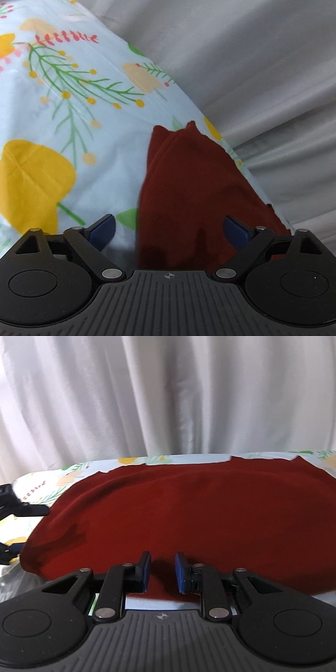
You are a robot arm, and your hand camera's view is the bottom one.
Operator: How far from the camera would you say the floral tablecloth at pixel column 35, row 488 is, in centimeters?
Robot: 44.9 cm.
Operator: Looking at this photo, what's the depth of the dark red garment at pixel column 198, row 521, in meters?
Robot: 0.192 m.
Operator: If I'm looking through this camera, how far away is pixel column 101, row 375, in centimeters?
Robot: 34.7 cm.
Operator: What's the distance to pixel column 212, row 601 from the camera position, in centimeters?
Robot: 6.2 cm.
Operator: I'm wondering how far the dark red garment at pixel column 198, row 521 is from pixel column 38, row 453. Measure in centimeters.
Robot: 57.7 cm.
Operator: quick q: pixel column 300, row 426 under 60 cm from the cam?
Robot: Yep.
